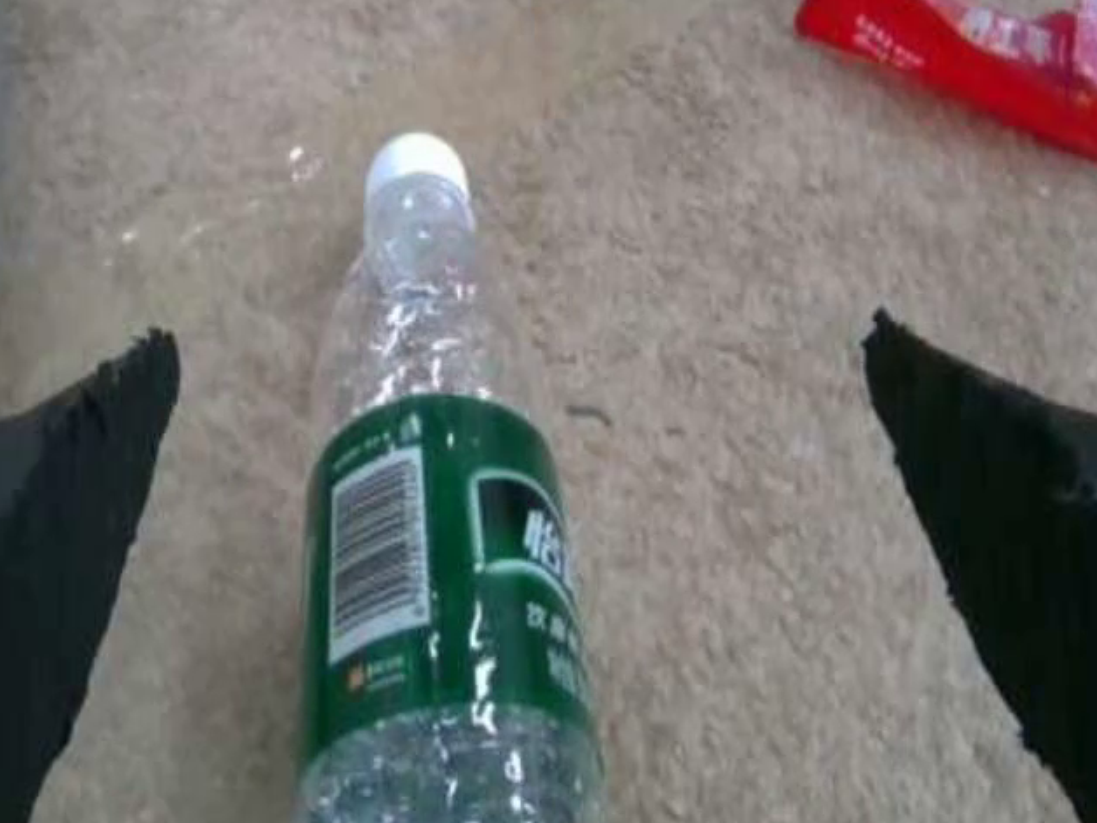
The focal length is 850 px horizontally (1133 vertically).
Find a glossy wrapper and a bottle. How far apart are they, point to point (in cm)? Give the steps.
Glossy wrapper: pixel (1052, 67), depth: about 36.1 cm
Bottle: pixel (439, 575), depth: about 16.3 cm
Difference in the image plane: about 28.6 cm
Depth difference = 36.1 - 16.3 = 19.8 cm
Total distance = sqrt(difference in the image plane^2 + depth difference^2) = sqrt(28.6^2 + 19.8^2) = 34.8 cm
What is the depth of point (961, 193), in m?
0.346
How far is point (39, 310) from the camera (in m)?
0.255
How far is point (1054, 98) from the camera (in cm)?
35.5
